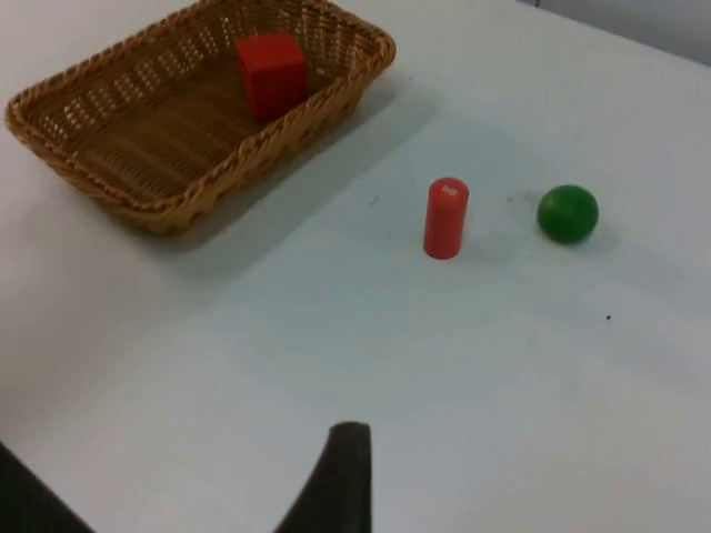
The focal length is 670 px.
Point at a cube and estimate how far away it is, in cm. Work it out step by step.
Position in the image: (272, 61)
Edge pixels: (242, 82), (305, 68)
Size in the image = √((305 - 242)² + (82 - 68)²) = 65 px
True size ≈ 5.5 cm
Distance from the camera = focal length · true size / size in the image = 670 · 5.5 / 65 = 56.7 cm
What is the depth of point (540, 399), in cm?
44.0
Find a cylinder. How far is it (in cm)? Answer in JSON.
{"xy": [448, 199], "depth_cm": 47.4}
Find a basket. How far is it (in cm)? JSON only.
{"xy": [147, 124], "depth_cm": 60.7}
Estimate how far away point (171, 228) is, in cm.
50.7
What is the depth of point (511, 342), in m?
0.469
